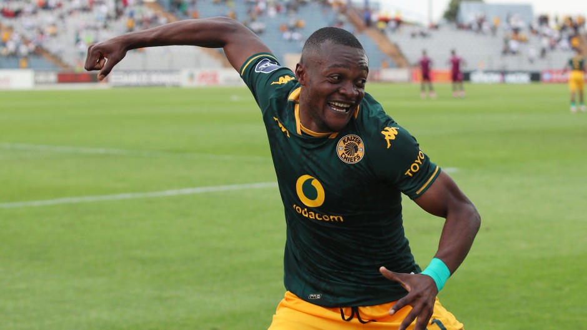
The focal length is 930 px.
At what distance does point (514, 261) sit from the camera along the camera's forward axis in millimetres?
7836

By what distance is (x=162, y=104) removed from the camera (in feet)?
112

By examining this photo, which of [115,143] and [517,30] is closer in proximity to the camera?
[115,143]

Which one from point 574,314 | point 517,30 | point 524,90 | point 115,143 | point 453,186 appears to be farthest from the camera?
point 517,30

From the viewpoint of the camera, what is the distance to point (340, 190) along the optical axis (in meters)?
3.87

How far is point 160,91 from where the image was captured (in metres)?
48.8

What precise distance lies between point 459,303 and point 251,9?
202ft

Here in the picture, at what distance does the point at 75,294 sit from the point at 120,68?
169 feet

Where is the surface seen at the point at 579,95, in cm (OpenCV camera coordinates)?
(931, -227, 3034)

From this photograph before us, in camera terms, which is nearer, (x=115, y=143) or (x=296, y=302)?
(x=296, y=302)

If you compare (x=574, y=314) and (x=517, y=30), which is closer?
(x=574, y=314)

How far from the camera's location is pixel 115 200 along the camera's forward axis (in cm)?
1131

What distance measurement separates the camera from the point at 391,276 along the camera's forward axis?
3471 mm

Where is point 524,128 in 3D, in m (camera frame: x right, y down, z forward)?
(5.47, -0.86, 22.06)

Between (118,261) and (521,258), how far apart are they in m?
3.41

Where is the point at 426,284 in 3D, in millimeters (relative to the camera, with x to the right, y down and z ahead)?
(494, 447, 3477)

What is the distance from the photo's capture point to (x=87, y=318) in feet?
20.2

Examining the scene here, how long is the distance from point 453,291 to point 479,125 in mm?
16628

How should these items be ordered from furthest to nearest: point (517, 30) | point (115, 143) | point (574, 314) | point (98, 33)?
point (517, 30)
point (98, 33)
point (115, 143)
point (574, 314)

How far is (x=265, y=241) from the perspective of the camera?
28.7 feet

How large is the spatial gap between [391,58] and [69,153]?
2101 inches

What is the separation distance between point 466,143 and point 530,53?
56.3m

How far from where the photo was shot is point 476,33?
243 ft
